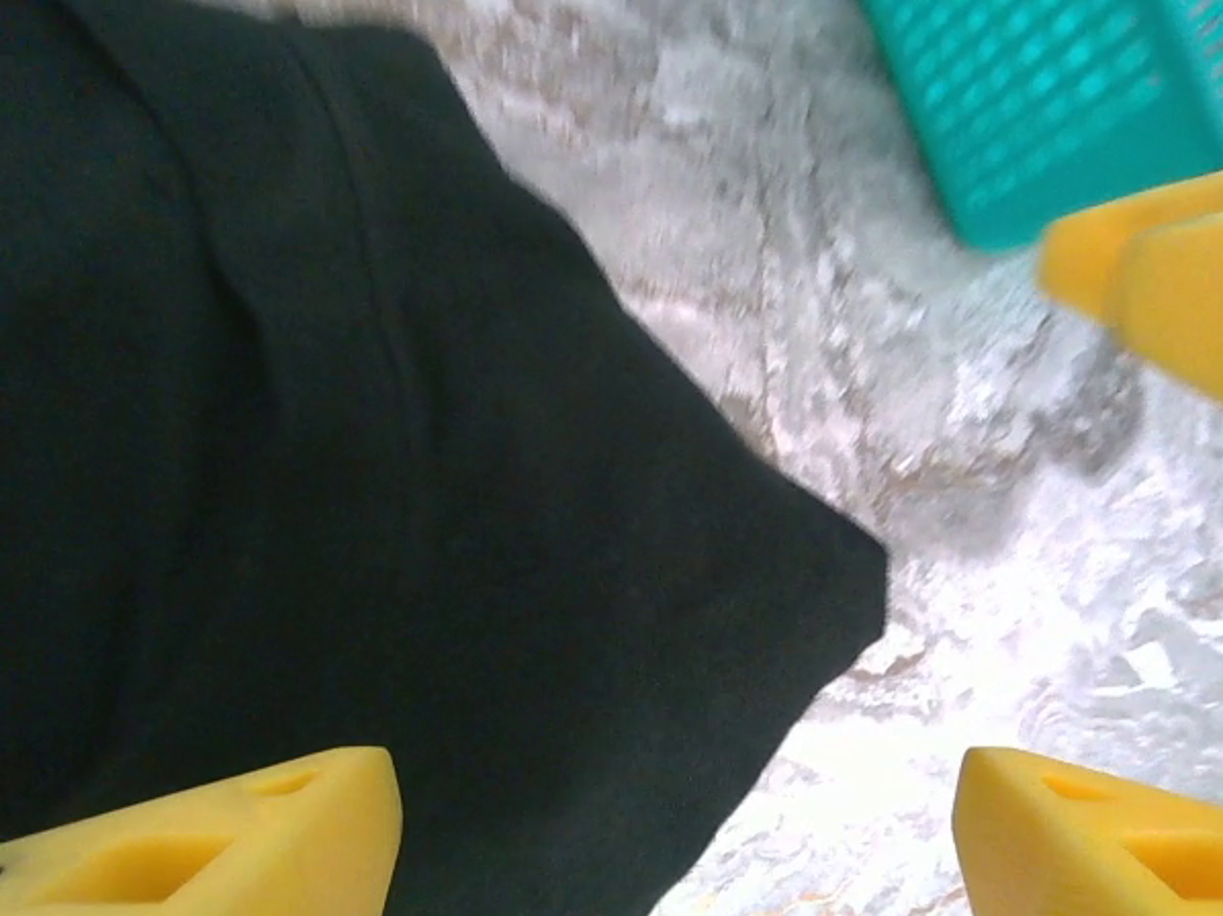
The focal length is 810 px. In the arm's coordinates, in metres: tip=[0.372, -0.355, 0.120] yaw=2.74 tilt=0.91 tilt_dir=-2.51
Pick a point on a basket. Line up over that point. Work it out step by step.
Basket: pixel (1052, 107)
Where the gripper would land: (428, 768)
Error right in the picture ≈ 0.161 m
Error up in the picture ≈ 0.197 m
Picture right, in the arm's axes = (cos(yaw), sin(yaw)) = (cos(2.74), sin(2.74)) = (-0.920, 0.391)
Picture up, in the arm's axes = (-sin(yaw), cos(yaw)) = (-0.391, -0.920)
Move = error right × picture right + error up × picture up = 0.161 × (-0.920, 0.391) + 0.197 × (-0.391, -0.920) = (-0.225, -0.118) m
Target = tip + move = (0.372, -0.355) + (-0.225, -0.118) = (0.147, -0.473) m
Length of the move = √((-0.225)² + (-0.118)²) = 0.254 m
Lined up already (within 0.02 m)? 0.254 ≥ 0.02, so no
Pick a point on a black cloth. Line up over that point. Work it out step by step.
Black cloth: pixel (234, 326)
Where the gripper would land: (428, 768)
Error right in the picture ≈ -0.051 m
Error up in the picture ≈ 0.079 m
Picture right, in the arm's axes = (cos(yaw), sin(yaw)) = (cos(2.74), sin(2.74)) = (-0.920, 0.391)
Picture up, in the arm's axes = (-sin(yaw), cos(yaw)) = (-0.391, -0.920)
Move = error right × picture right + error up × picture up = -0.051 × (-0.920, 0.391) + 0.079 × (-0.391, -0.920) = (0.016, -0.093) m
Target = tip + move = (0.372, -0.355) + (0.016, -0.093) = (0.388, -0.448) m
Length of the move = √(0.016² + (-0.093)²) = 0.094 m
Lined up already (within 0.02 m)? 0.094 ≥ 0.02, so no
